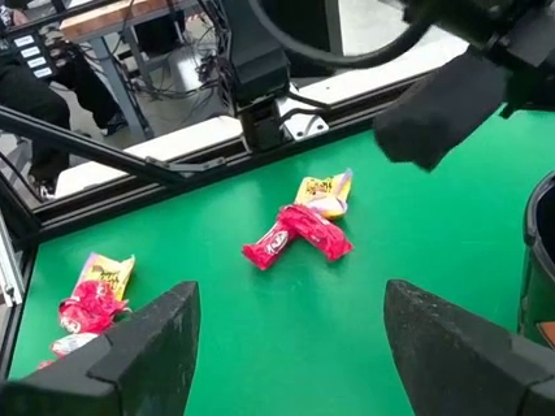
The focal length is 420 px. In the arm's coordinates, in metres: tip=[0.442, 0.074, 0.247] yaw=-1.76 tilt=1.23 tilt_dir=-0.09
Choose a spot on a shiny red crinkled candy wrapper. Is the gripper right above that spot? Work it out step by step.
Shiny red crinkled candy wrapper: at (87, 311)
Going straight down, the gripper lands: below the picture
Error right in the picture ≈ -0.250 m
Error up in the picture ≈ 0.209 m
Picture right, in the arm's axes = (cos(yaw), sin(yaw)) = (cos(-1.76), sin(-1.76)) = (-0.188, -0.982)
Picture up, in the arm's axes = (-sin(yaw), cos(yaw)) = (0.982, -0.188)
Move = error right * picture right + error up * picture up = -0.250 * (-0.188, -0.982) + 0.209 * (0.982, -0.188) = (0.252, 0.206) m
Goal = tip + move = (0.442, 0.074) + (0.252, 0.206) = (0.694, 0.280) m
Length of the move = sqrt(0.252^2 + 0.206^2) = 0.325 m
Lined up (within 0.02 m)? 0.325 >= 0.02, so no
